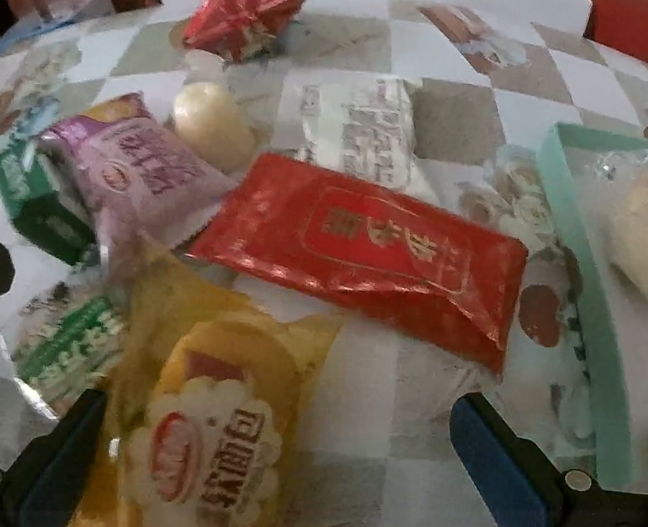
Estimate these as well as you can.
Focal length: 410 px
Estimate depth: the spot at pixel (x=478, y=107).
(a) 20.4 cm
(b) 11.6 cm
Answer: (a)
What is the depth value of the spot at pixel (x=436, y=265)?
(a) 13.5 cm
(b) 24.4 cm
Answer: (a)
Estimate the distance from the camera to the spot at pixel (x=409, y=108).
(a) 8.2 cm
(b) 1.7 cm
(c) 17.8 cm
(d) 3.8 cm
Answer: (c)
please estimate depth for the spot at pixel (x=565, y=485)
(a) 6.4 cm
(b) 3.0 cm
Answer: (a)
Give me the depth of the spot at pixel (x=80, y=432).
(a) 12.2 cm
(b) 4.8 cm
(c) 7.7 cm
Answer: (c)
Along the camera's viewing axis, how much farther is the spot at pixel (x=486, y=101) than the spot at pixel (x=194, y=173)?
(a) 1.8 cm
(b) 10.4 cm
(c) 5.8 cm
(d) 3.2 cm
Answer: (c)
How far do you reckon the spot at pixel (x=194, y=173) is from the spot at pixel (x=80, y=432)?
(a) 20.2 cm
(b) 10.5 cm
(c) 74.9 cm
(d) 38.9 cm
Answer: (b)
